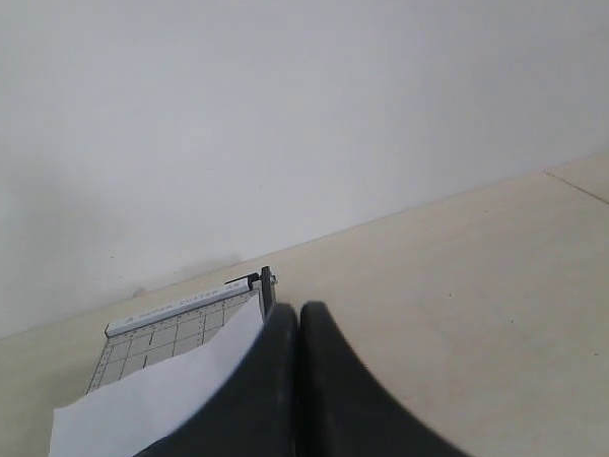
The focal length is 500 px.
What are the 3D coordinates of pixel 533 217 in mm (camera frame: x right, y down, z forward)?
(270, -13, 600)

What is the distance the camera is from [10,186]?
639 mm

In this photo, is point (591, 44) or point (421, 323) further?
point (591, 44)

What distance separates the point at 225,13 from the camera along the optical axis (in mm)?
578

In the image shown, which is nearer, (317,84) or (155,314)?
(155,314)

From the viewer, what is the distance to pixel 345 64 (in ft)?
2.03

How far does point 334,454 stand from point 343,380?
21mm

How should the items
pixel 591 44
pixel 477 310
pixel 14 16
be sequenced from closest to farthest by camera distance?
1. pixel 477 310
2. pixel 14 16
3. pixel 591 44

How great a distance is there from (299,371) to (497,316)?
40.9 centimetres

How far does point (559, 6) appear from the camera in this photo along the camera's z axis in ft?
2.02

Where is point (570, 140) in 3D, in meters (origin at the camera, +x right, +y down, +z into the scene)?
(0.365, -0.121, 0.693)

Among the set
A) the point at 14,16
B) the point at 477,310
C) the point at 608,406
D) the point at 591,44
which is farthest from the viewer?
the point at 591,44

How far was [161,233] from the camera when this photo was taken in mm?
688

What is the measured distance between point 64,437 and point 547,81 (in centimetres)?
67.0

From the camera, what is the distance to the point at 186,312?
55.5 centimetres

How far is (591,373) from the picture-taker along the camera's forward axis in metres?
0.38

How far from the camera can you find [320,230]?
71.1cm

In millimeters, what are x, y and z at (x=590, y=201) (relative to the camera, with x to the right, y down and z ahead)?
(335, -32, 597)

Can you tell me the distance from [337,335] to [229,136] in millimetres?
567

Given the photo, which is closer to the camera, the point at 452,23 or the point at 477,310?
the point at 477,310

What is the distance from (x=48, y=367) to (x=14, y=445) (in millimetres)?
126

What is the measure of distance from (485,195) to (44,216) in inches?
23.20

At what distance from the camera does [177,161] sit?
25.50 inches
